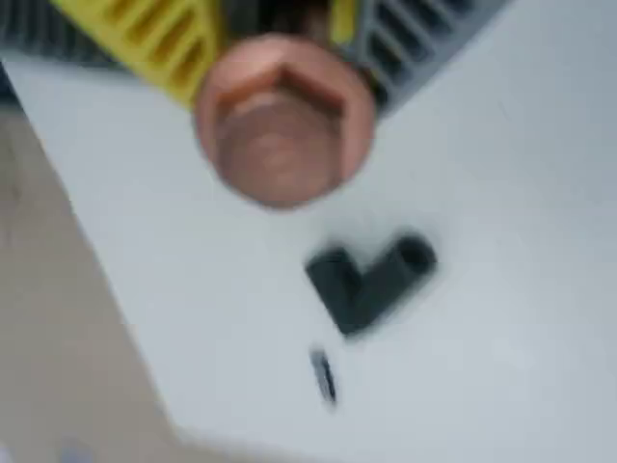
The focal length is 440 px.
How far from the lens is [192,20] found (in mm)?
77

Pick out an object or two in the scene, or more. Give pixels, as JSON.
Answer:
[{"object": "copper-coloured metal bolt", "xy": [285, 121]}]

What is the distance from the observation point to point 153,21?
0.247 feet

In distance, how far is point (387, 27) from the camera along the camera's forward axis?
0.242 ft
